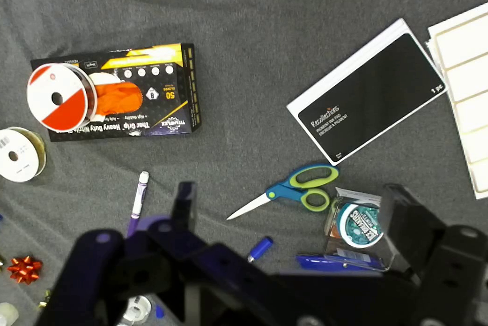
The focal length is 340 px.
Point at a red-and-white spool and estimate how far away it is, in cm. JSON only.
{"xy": [62, 94], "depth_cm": 50.6}
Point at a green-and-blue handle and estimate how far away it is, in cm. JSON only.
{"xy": [284, 190], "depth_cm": 57.7}
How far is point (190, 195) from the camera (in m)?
0.142
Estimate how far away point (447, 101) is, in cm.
50.8
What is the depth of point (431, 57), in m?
0.490
